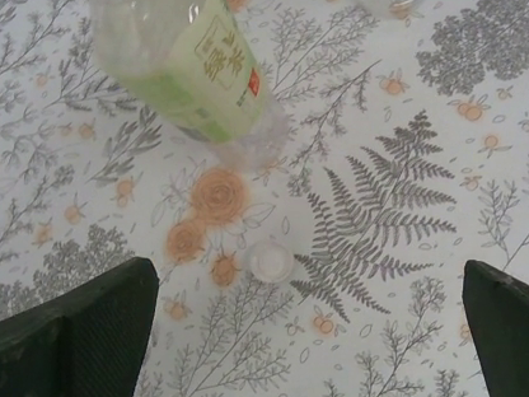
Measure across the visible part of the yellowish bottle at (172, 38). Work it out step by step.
Real size ≈ 6.2 cm
Endpoints: (107, 71), (228, 10)
Size in the image = √((228 − 107)² + (71 − 10)²) = 136 px
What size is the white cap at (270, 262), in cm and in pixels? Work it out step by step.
Real size ≈ 3.4 cm
Endpoints: (247, 262), (293, 262)
Size in the image = 293 − 247 = 46 px
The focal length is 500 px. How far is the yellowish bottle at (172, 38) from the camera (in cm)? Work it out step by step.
Distance from the camera = focal length × real size ÷ size in the image = 500 × 6.2 ÷ 136 = 22.8 cm
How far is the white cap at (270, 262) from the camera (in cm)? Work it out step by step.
Distance from the camera = focal length × real size ÷ size in the image = 500 × 3.4 ÷ 46 = 37.0 cm
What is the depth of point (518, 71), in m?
0.357
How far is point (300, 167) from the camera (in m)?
0.370
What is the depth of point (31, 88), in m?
0.425
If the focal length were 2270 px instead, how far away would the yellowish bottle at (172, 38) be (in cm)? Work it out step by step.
Distance from the camera = focal length × real size ÷ size in the image = 2270 × 6.2 ÷ 136 = 103.5 cm
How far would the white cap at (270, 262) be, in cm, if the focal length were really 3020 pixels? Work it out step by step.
Distance from the camera = focal length × real size ÷ size in the image = 3020 × 3.4 ÷ 46 = 223.2 cm
